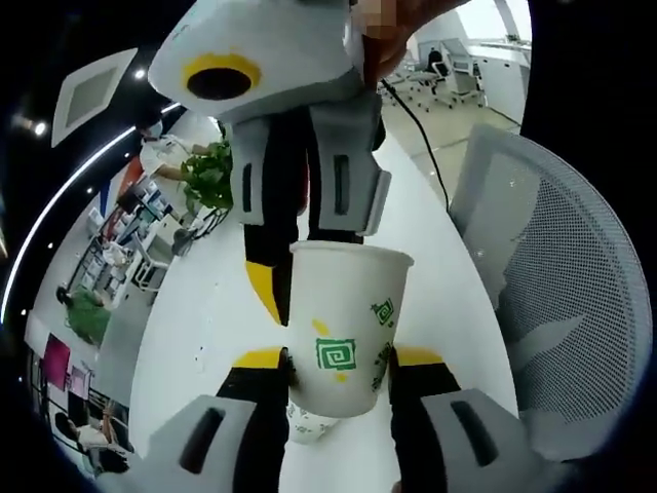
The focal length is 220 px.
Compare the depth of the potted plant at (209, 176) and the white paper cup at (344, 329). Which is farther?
The potted plant.

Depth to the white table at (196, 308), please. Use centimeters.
53.6 centimeters.

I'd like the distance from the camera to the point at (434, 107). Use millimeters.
2475 millimeters.

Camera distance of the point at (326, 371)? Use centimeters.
8.4 centimeters.

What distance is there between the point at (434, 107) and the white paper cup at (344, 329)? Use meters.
3.511 meters.

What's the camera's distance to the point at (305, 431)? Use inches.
7.4 inches.

